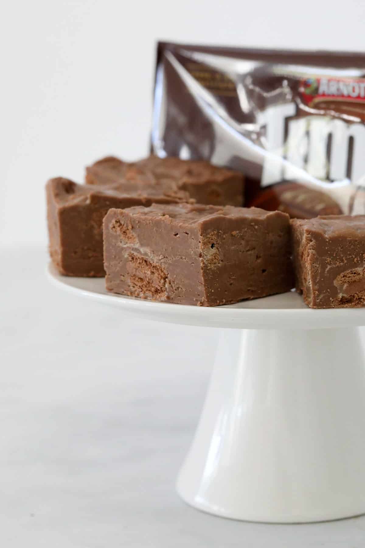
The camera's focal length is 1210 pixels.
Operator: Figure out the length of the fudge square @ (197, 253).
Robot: 5.6 centimeters
